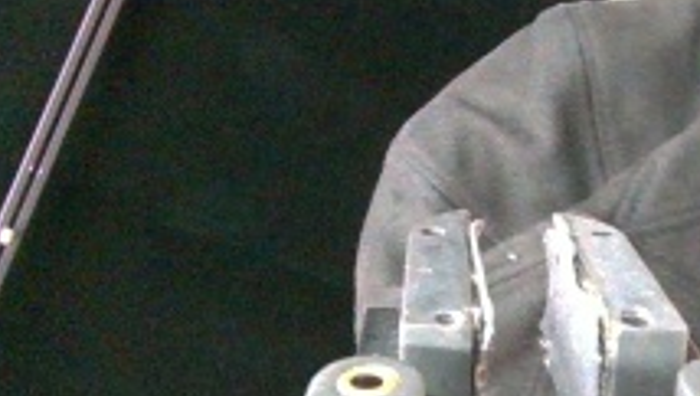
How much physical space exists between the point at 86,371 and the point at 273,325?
0.30 meters

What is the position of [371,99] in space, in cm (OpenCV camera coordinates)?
(3.9, -16.2, 119.4)

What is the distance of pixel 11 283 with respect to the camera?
1118mm

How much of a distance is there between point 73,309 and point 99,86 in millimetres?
343

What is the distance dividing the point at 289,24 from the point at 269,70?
7.7cm

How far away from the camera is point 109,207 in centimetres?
113.0

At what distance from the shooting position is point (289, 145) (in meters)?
1.18

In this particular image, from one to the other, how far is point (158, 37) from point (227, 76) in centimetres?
11.0

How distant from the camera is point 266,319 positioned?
48.58 inches

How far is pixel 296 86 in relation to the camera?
1.16 meters

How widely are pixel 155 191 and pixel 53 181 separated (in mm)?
138

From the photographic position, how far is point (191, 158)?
1145mm

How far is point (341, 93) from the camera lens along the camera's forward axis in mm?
1181

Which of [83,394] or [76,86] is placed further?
[83,394]

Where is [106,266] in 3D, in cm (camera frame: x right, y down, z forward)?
(-36.8, 10.7, 114.8)

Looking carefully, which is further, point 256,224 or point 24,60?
point 256,224

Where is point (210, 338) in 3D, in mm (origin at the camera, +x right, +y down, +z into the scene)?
(-226, 236, 1218)

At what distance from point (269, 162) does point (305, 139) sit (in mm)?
69

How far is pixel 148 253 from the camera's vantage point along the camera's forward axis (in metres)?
1.16

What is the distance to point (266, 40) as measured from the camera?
1.13 metres
